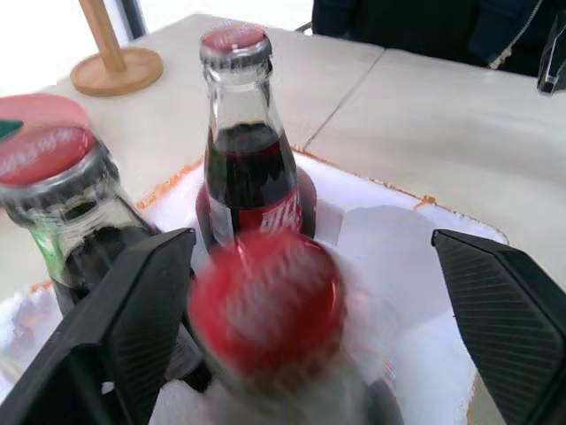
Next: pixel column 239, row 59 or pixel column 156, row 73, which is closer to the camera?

Pixel column 239, row 59

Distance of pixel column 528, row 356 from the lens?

About 6.3 cm

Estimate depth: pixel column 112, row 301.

About 6.3 cm

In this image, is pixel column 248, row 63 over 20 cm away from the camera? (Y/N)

N

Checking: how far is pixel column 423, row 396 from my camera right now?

About 12.4 cm

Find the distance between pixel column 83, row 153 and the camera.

About 8.9 cm

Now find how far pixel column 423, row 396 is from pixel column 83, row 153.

About 13.5 cm

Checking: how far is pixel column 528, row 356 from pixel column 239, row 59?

About 12.7 cm

